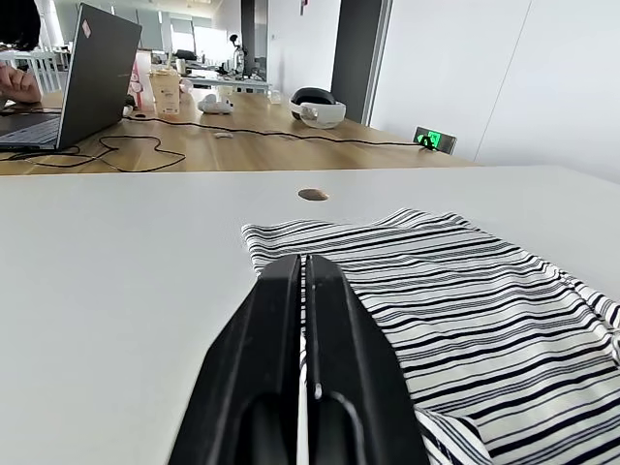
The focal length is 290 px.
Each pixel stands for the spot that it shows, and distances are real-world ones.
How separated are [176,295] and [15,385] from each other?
103mm

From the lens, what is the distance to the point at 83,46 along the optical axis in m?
0.48

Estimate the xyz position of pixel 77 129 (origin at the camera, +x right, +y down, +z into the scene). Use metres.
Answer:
(-0.443, -0.225, 0.553)

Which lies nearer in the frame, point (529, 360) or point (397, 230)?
point (529, 360)

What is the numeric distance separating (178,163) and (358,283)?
0.42m

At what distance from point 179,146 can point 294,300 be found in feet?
2.08

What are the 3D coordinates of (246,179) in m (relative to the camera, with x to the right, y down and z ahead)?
(-0.107, -0.111, 0.476)

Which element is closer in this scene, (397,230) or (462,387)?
(462,387)

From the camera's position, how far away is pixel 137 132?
0.66m

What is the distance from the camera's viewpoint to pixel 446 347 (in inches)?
8.41

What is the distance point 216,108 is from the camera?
3.220 feet

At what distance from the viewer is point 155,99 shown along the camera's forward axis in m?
0.82

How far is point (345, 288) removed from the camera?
7.2 cm

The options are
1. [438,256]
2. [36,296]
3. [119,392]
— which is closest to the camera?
[119,392]

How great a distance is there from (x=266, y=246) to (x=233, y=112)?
83.7 centimetres

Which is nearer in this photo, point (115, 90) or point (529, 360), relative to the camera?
point (529, 360)

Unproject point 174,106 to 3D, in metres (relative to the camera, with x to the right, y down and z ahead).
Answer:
(-0.397, -0.410, 0.848)

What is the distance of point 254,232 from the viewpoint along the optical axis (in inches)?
13.01

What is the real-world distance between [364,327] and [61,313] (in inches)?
9.62

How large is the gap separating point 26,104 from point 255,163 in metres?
0.73

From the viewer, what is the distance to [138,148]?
565mm

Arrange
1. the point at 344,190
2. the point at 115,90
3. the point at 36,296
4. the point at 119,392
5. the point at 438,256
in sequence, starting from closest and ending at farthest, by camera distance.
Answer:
the point at 119,392 → the point at 36,296 → the point at 438,256 → the point at 344,190 → the point at 115,90

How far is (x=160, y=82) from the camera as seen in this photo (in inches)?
31.81
